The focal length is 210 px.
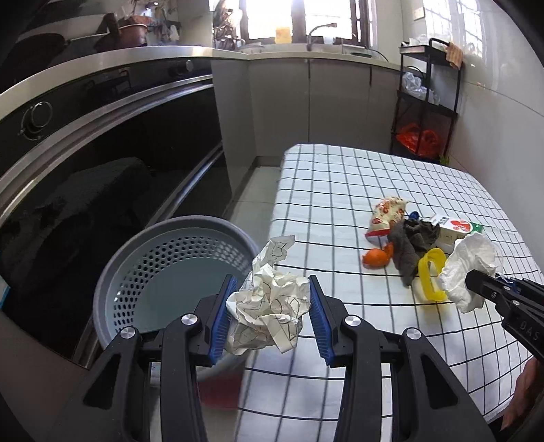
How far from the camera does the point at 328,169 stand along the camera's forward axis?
0.49 m

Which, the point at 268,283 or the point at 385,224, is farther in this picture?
the point at 385,224

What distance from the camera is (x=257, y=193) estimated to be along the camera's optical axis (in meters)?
1.19

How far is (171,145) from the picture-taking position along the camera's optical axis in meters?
0.51

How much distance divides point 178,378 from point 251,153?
1.31 meters

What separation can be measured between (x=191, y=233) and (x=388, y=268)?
0.32 meters

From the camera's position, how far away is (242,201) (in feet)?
3.71

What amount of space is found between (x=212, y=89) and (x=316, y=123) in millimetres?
707

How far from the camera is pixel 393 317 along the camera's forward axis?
20.7cm

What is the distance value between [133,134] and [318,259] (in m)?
0.45

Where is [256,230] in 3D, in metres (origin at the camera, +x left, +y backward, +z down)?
(0.070, -0.962, 0.044)

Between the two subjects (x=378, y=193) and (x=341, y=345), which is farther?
(x=378, y=193)

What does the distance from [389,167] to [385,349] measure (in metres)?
0.55

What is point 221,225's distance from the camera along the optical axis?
0.32m

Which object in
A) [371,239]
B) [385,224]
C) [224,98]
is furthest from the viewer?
[224,98]

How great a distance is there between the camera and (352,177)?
0.46 meters

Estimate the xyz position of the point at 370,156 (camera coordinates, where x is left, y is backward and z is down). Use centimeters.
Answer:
(-27.9, -53.4, -18.6)

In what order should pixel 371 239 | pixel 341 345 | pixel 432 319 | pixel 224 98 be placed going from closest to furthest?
1. pixel 341 345
2. pixel 432 319
3. pixel 371 239
4. pixel 224 98

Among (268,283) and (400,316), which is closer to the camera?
(268,283)

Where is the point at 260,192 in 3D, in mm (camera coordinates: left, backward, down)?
(65, -1188, -160)

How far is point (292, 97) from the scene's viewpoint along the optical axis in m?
1.09

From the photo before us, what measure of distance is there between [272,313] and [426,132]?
107.0 cm

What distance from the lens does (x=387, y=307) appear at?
0.22 meters
